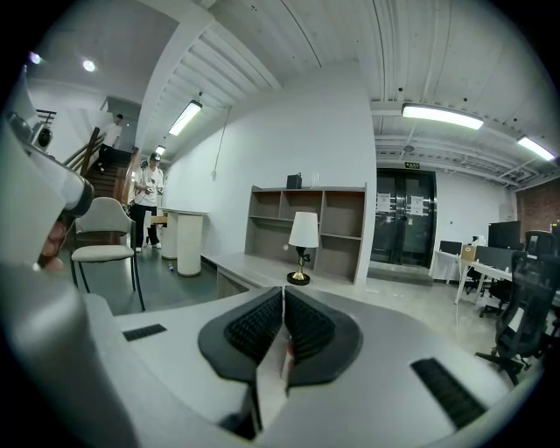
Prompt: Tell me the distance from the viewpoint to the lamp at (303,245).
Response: 508 millimetres.

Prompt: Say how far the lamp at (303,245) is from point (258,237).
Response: 466 millimetres.

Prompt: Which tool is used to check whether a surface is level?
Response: A spirit level

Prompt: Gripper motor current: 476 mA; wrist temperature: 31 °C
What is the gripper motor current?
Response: 476 mA

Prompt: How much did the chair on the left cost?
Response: I can't tell the chair's price from a photo.

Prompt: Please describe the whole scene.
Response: This is a wide-angle view of an indoor office-like space with white walls and bright ceiling lights. A gripper fills the lower part of the view, with a desk and shelves behind it. There are people and a chair on the left, and desks with monitors on the right.

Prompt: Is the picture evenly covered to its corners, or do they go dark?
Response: The corners go dark, as the wide-angle view is roughly round.

